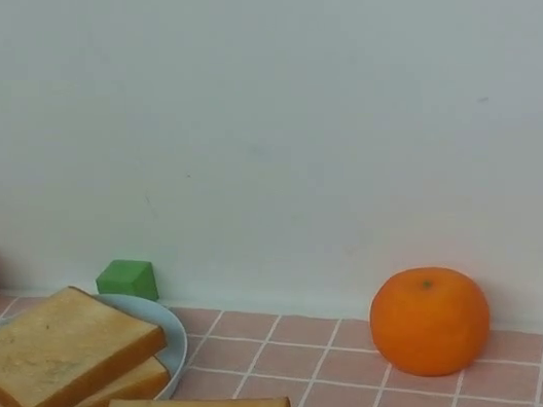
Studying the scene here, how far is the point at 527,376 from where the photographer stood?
0.617 meters

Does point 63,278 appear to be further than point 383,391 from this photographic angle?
Yes

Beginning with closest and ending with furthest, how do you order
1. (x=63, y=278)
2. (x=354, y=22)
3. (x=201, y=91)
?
(x=354, y=22) < (x=201, y=91) < (x=63, y=278)

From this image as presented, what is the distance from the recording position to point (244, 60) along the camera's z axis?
0.636 m

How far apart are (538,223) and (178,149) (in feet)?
0.838

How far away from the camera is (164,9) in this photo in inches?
25.07

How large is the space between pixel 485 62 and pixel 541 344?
0.648 feet

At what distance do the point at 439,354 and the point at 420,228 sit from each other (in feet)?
0.303

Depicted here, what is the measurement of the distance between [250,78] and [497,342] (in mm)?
249

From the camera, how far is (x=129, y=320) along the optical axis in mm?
667

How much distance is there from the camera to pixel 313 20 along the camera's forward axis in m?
0.607

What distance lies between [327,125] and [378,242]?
0.095 m

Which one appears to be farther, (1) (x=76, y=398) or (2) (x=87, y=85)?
(2) (x=87, y=85)

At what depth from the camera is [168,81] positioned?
66.2 cm

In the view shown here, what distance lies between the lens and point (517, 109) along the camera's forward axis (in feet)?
1.949

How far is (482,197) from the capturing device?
24.86 inches

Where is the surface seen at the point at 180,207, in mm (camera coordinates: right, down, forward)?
(-70, 3, 714)

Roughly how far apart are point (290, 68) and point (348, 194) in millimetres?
99

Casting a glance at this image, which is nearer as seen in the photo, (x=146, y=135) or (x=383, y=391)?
(x=383, y=391)

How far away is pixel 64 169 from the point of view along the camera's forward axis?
0.733 m

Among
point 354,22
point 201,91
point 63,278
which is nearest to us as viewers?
point 354,22

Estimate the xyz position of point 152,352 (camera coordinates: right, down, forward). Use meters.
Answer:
(-0.085, 0.106, 0.657)

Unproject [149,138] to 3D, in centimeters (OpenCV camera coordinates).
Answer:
(-9.0, -4.9, 69.2)
